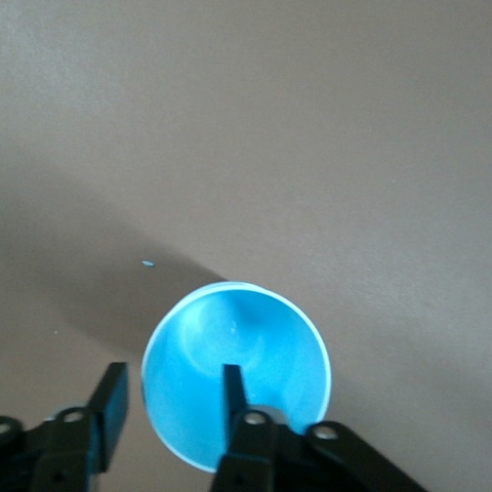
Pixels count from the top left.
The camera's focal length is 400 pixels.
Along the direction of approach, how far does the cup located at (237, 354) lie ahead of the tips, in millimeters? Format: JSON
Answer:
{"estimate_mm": 96}
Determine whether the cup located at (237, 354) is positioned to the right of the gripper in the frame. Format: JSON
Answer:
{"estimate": true}
